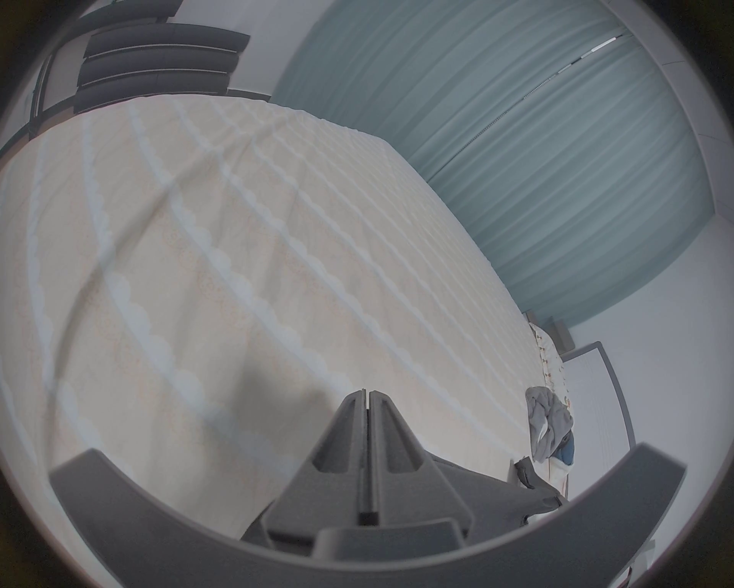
The spot at (x=207, y=432): less than 4 cm from camera? no
The spot at (x=371, y=215): less than 60 cm from camera? yes
The spot at (x=445, y=210): less than 200 cm from camera? yes
The spot at (x=427, y=147): less than 200 cm from camera? yes
